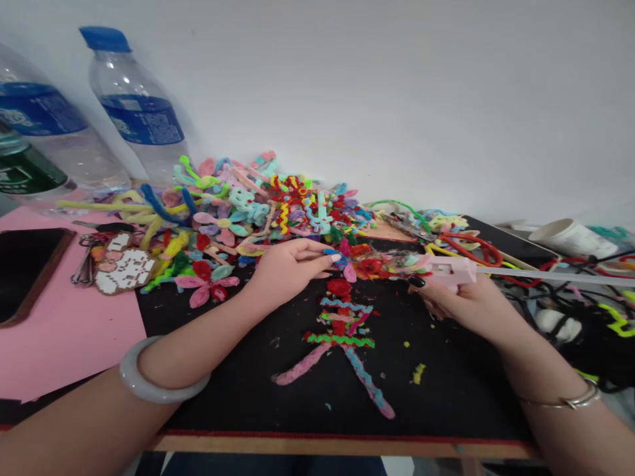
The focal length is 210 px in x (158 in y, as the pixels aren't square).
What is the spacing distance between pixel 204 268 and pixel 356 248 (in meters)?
0.189

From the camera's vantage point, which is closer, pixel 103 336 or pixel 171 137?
pixel 103 336

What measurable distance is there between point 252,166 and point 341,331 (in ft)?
0.996

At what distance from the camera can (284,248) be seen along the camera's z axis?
0.227 m

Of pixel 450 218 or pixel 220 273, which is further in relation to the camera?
pixel 450 218

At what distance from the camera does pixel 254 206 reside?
0.269 meters

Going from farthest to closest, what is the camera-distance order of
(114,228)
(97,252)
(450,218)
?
(450,218) > (114,228) > (97,252)

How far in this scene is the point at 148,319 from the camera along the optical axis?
0.209 metres

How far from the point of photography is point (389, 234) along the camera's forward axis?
377 mm

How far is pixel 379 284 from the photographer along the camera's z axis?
0.300m

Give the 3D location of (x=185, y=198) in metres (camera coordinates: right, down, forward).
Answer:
(-0.153, -0.061, 0.233)

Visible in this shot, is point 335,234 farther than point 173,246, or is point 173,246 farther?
point 335,234

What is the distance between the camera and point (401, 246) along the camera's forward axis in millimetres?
364

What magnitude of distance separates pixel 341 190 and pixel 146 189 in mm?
268

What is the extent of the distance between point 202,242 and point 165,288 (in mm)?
81

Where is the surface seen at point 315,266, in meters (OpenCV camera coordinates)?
(-0.002, 0.041, 0.230)

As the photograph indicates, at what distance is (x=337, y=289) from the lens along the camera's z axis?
0.888 feet

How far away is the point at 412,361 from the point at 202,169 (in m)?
0.424

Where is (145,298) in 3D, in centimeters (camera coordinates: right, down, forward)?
(-19.4, 9.0, 22.3)

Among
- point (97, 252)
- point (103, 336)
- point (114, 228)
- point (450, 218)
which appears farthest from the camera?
point (450, 218)

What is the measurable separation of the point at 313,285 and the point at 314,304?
3.1 centimetres

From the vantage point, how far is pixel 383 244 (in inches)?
13.99

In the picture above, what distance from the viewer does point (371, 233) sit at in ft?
1.199
